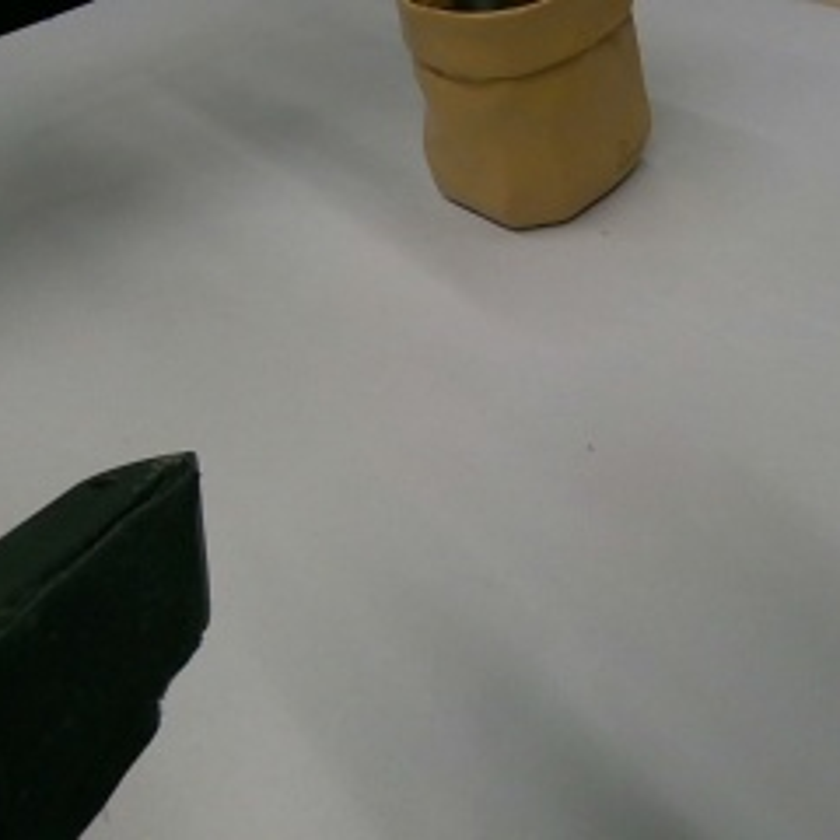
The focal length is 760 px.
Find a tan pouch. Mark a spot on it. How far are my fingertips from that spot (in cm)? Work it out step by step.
Where the fingertips would meet: at (559, 464), depth ≈ 11.2 cm
Tan pouch: at (530, 68), depth ≈ 23.3 cm
Ahead = object depth - fingertip depth = 23.3 - 11.2 = 12.1 cm
Right of the fingertips ≈ 0.1 cm
Down from the fingertips ≈ -11.4 cm
Total distance = √(ahead² + right² + down²) = √(12.1² + 0.1² + (-11.4)²) = 16.6 cm
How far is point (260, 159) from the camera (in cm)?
34.4
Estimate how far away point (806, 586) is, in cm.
17.4
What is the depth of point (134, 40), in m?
0.471
